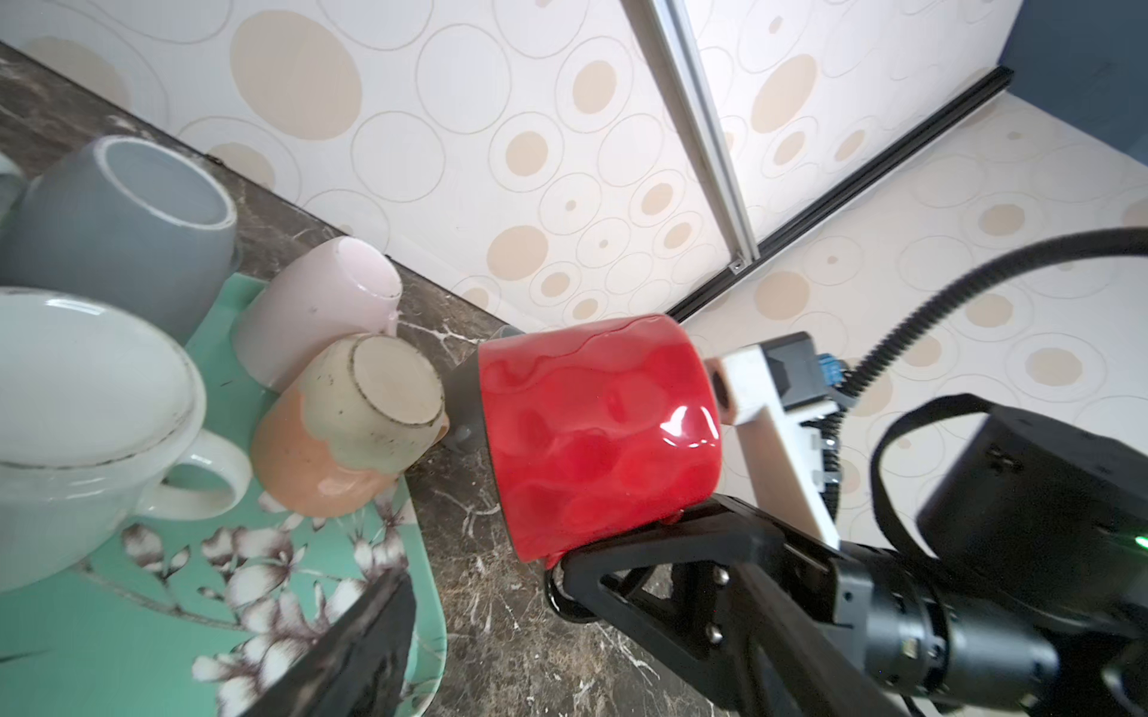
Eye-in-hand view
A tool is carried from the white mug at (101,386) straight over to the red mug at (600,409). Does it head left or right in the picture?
right
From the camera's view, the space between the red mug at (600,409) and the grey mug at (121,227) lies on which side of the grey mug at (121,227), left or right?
right
